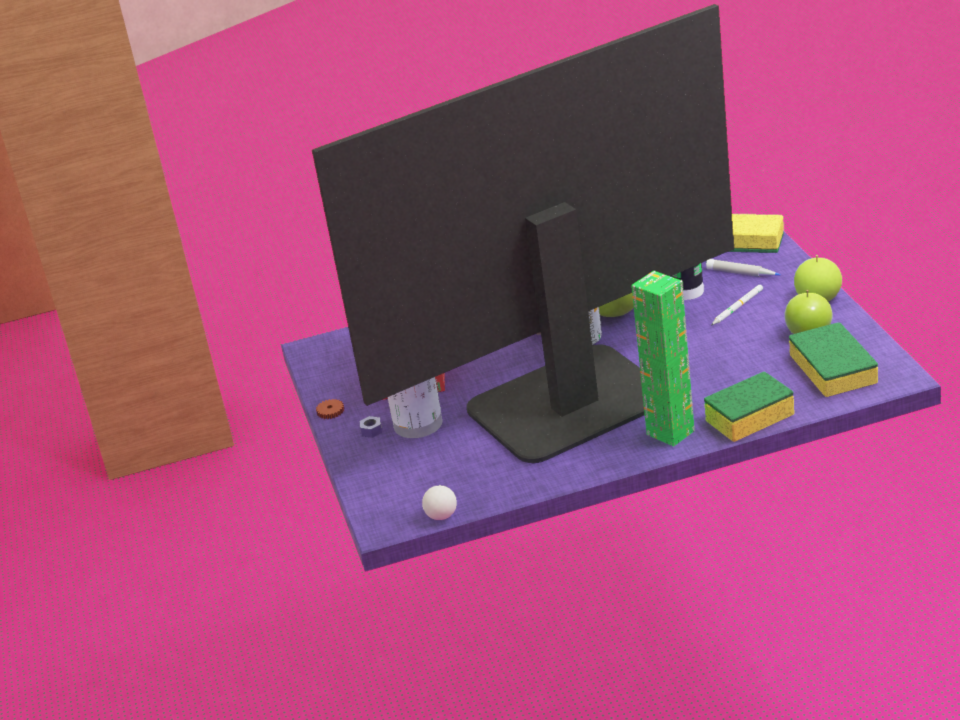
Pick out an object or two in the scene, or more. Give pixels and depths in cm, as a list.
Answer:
- sponge [749, 406]: 204.9 cm
- marker [739, 268]: 236.9 cm

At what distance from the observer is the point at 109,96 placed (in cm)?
315.5

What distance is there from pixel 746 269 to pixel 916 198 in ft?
6.158

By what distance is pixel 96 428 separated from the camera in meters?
3.485

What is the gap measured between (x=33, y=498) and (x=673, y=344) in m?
1.945

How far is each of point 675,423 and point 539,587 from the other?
3.606 ft

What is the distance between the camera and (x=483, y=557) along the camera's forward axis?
318.0 centimetres

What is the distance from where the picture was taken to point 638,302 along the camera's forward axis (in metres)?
1.981

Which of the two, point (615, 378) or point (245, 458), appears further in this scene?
point (245, 458)

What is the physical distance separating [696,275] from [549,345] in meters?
0.336

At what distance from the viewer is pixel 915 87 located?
4607 mm

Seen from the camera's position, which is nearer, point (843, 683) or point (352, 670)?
point (843, 683)

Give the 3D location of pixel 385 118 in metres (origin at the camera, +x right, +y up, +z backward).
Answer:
(-0.269, 0.688, -4.904)

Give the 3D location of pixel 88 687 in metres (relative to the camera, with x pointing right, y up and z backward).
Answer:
(-0.688, -0.576, -3.025)

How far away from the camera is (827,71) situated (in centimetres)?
476.7

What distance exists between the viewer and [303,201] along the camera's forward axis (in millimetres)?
4527

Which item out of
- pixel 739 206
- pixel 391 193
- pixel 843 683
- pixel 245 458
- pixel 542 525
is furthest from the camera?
pixel 739 206

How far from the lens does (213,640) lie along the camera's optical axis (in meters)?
3.086
